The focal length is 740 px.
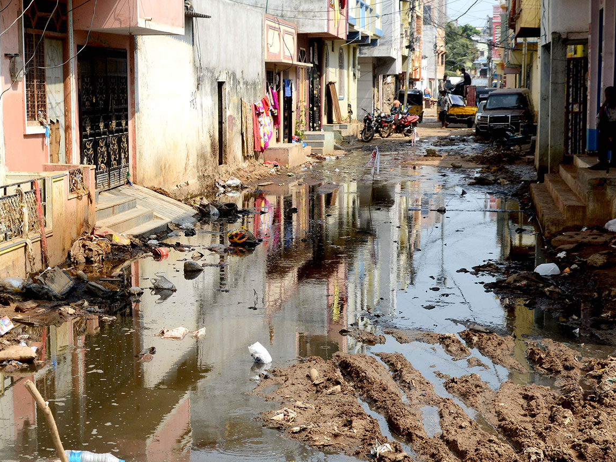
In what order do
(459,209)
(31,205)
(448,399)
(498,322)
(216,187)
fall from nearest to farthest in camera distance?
(448,399)
(498,322)
(31,205)
(459,209)
(216,187)

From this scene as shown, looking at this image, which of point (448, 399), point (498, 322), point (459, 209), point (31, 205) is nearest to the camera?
point (448, 399)

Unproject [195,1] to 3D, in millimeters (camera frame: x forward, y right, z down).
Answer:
(16714, -2528, -5170)

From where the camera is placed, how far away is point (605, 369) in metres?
5.99

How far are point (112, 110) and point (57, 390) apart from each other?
874 centimetres

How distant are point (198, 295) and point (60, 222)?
240 centimetres

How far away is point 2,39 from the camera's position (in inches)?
392

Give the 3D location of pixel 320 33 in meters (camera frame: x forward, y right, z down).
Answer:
(27.67, 0.45, -7.38)

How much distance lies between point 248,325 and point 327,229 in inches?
218

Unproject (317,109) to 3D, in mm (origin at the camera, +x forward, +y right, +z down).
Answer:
(32101, 429, -5274)

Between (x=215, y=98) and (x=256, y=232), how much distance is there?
695 centimetres

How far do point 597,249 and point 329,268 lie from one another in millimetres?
3646

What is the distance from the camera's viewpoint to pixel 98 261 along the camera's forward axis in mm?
9902

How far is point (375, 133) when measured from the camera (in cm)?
3603

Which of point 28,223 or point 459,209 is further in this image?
point 459,209

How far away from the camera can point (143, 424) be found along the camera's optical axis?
509cm

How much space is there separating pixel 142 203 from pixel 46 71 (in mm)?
2789

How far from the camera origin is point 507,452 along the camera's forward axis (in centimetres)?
459

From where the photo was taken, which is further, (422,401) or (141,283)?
(141,283)

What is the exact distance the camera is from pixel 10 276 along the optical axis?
326 inches

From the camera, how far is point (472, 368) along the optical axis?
20.5ft

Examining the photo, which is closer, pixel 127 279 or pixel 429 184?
pixel 127 279

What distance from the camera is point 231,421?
5.15 meters
